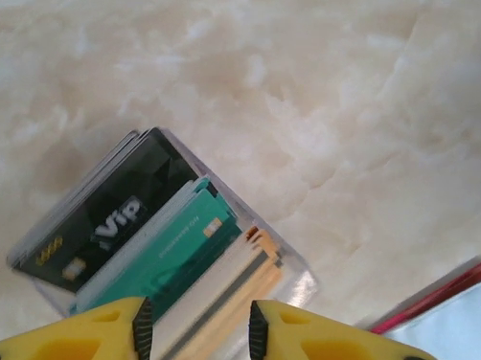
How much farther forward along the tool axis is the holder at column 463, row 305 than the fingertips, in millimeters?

84 mm

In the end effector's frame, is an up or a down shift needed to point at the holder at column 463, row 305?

down

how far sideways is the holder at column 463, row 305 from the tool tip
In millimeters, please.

right: 143 mm

